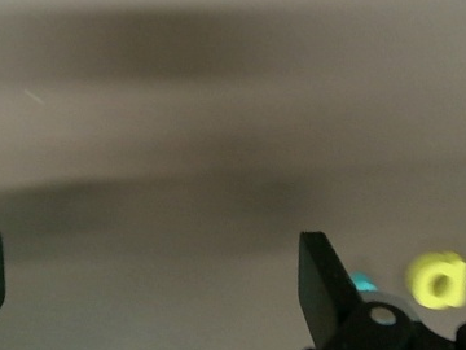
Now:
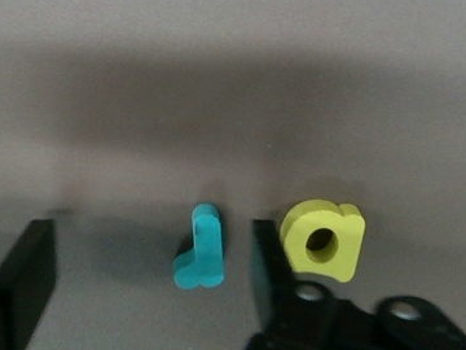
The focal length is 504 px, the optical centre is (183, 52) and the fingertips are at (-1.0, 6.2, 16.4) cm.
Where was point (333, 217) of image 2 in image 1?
[444, 265]
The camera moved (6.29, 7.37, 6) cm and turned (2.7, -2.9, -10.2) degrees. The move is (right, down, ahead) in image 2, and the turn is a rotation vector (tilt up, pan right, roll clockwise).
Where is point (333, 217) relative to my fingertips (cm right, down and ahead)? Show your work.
In image 1: (444, 265)
Lens distortion: small
Without the rotation = (444, 265) rotated by (-2.7, 2.9, 10.2) degrees = (437, 347)
Shift in y = 347 - 217 = 130 px
Pixels from centre = 347 - 52 = 295 px
Depth = (focal length * move down - pixels from centre * move ahead) / shift = (504 * 7.37 - 295 * 6) / 130 = (3714.48 - 1770) / 130 = 1944.48 / 130 = 15.0 cm
Right of the camera = (x - centre x) * depth / focal length = (333 - 183) * 15.0 / 504 = 4.5 cm
Down from the camera = (y - centre y) * depth / focal length = (217 - 52) * 15.0 / 504 = 4.9 cm
From the fingertips = (right, down, depth) - fingertips = (4.5, 4.9, 15.0) - (-1.0, 6.2, 16.4) = (5.5, -1.3, -1.4) cm
Between the fingers? no
